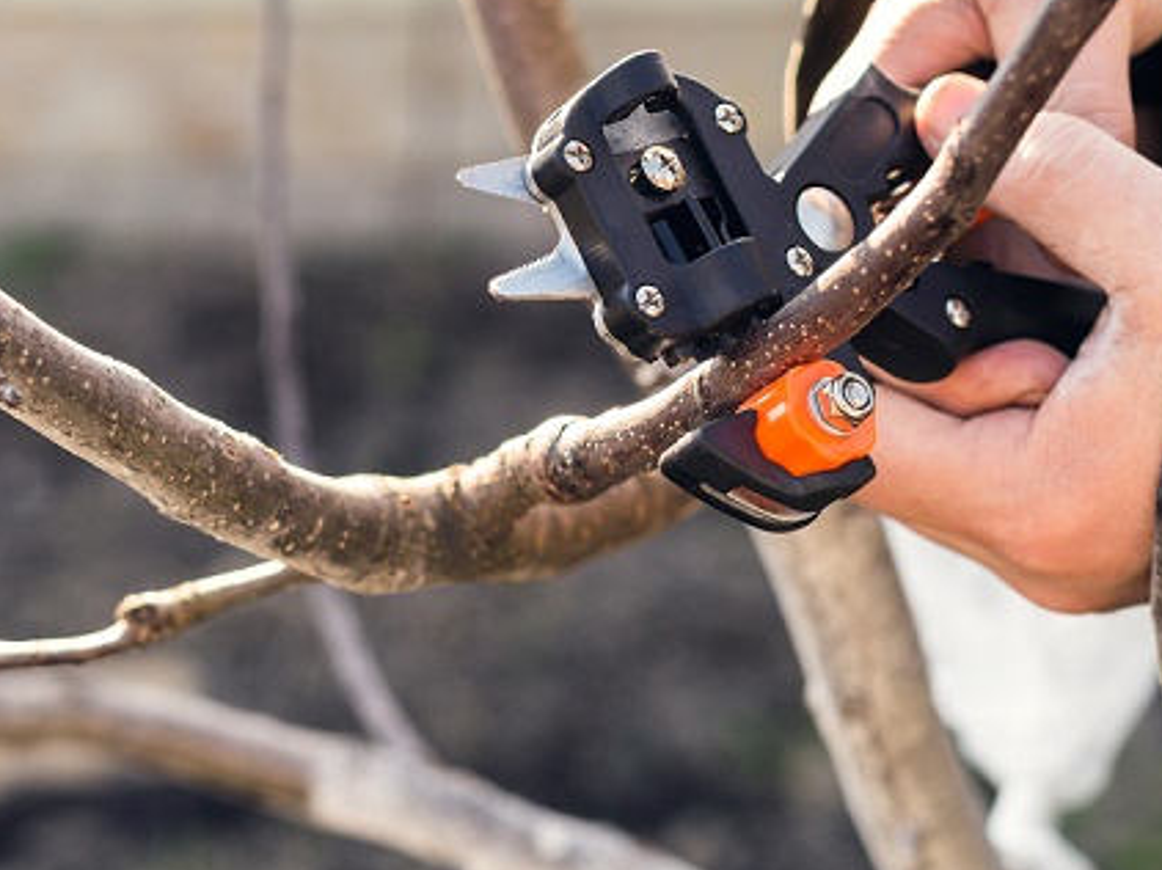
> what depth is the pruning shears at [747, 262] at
The pruning shears at [747, 262] sits about 73.3cm away.
